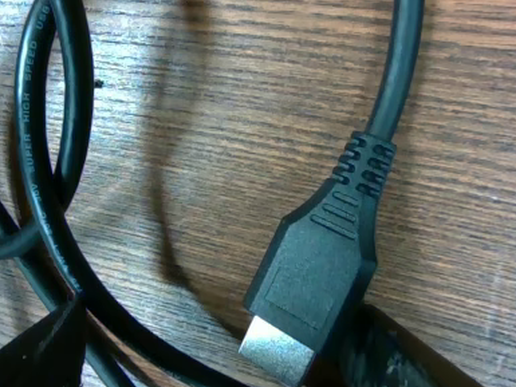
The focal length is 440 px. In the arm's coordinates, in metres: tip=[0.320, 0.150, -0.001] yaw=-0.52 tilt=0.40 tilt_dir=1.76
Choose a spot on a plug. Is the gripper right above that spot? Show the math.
Plug: at (319, 264)
Where the gripper would land: (234, 299)
Offset right in the image: about 0.021 m
Offset up in the image: about 0.016 m
Image right, in the arm's axes = (cos(yaw), sin(yaw)) = (cos(-0.52), sin(-0.52)) = (0.868, -0.497)
Image up, in the arm's axes = (-sin(yaw), cos(yaw)) = (0.497, 0.868)
Move = offset right * image right + offset up * image up = 0.021 * (0.868, -0.497) + 0.016 * (0.497, 0.868) = (0.026, 0.003) m
Goal = tip + move = (0.320, 0.150) + (0.026, 0.003) = (0.346, 0.153) m
Distance to move = sqrt(0.026^2 + 0.003^2) = 0.026 m
Lined up (within 0.02 m)? 0.026 >= 0.02, so no
